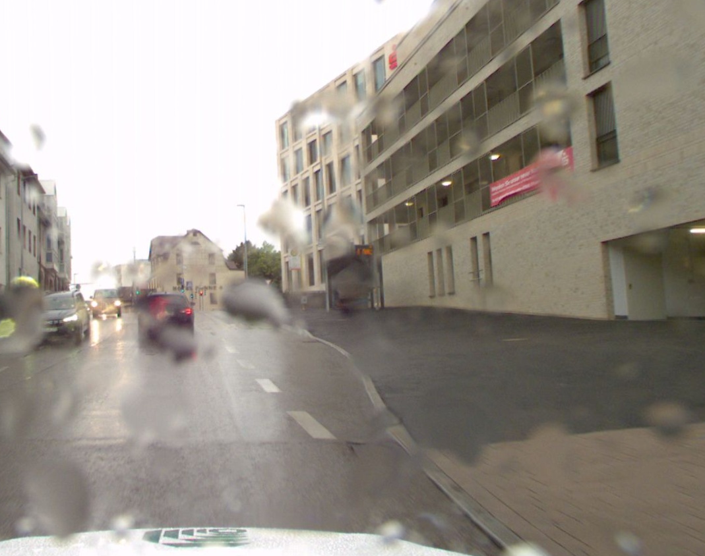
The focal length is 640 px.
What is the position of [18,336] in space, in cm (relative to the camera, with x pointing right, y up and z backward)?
(-1218, -213, -2126)

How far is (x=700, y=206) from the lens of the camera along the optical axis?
1833cm

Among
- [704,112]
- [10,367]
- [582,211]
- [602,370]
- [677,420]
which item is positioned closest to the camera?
[677,420]

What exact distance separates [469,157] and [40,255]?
91.7ft

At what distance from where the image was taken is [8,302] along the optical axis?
1190 inches

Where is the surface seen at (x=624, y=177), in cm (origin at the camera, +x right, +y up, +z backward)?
(722, 278, -2068)

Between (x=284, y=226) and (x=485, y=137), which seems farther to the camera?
(x=284, y=226)

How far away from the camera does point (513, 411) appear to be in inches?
318

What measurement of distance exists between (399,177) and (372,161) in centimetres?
447

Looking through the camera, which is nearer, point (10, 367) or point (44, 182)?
point (10, 367)

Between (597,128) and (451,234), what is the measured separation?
31.8 ft

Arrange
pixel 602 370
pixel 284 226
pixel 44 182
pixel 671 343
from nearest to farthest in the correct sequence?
pixel 602 370 → pixel 671 343 → pixel 44 182 → pixel 284 226

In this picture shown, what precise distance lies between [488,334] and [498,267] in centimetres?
955

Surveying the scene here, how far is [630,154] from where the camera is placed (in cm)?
2048

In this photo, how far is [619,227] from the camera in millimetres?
20936

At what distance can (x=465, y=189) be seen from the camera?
2946 centimetres

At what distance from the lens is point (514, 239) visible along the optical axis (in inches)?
1026

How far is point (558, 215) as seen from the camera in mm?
23515

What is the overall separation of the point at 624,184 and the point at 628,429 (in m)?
15.1

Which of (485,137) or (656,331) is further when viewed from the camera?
(485,137)

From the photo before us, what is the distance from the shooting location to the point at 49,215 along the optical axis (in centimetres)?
4330

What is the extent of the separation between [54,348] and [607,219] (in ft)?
54.1

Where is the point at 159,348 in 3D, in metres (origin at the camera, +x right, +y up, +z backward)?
(-4.92, -1.78, -15.59)
